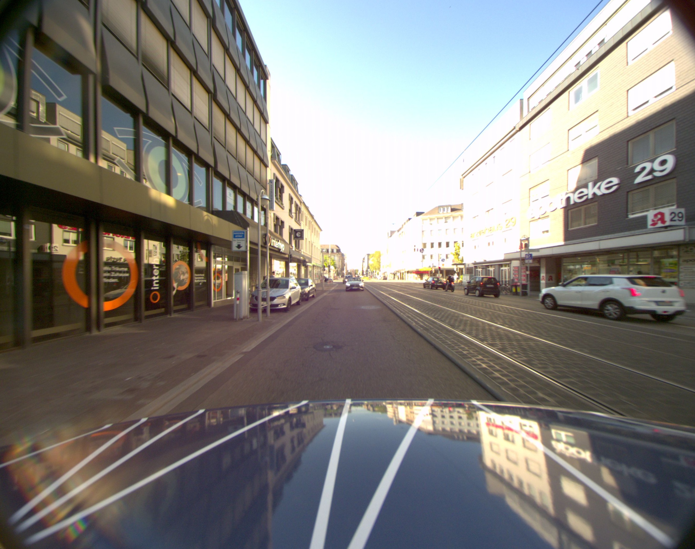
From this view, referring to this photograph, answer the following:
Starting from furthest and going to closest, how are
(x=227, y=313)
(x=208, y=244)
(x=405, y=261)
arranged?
1. (x=405, y=261)
2. (x=208, y=244)
3. (x=227, y=313)

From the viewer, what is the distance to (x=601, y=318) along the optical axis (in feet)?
30.9

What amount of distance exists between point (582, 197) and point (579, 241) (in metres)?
3.14

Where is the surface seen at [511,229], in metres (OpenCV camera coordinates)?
(16.93, -4.96, 25.43)

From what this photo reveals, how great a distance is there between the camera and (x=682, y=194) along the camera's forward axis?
12.2 m

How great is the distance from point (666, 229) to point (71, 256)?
23246 mm

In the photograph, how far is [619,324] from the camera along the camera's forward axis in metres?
7.98

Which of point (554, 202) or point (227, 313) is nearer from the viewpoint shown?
point (227, 313)

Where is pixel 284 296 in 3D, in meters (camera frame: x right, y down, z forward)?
(-2.72, 0.81, 10.31)

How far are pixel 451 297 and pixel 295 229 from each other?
1886cm

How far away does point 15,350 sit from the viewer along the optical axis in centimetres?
480

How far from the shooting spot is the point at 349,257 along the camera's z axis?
72.5 meters

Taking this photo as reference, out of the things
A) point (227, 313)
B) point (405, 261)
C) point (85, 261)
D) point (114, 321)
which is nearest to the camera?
point (85, 261)

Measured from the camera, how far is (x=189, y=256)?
10014 mm

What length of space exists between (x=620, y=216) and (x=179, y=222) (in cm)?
2312

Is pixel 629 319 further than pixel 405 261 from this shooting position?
No

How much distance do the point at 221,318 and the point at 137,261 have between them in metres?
3.21

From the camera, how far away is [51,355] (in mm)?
5105

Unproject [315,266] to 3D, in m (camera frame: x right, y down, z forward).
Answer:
(-5.98, -1.83, 43.32)

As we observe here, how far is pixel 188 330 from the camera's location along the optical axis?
294 inches

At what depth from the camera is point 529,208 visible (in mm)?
22656

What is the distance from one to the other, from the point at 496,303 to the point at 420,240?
164ft

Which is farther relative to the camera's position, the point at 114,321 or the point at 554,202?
the point at 554,202
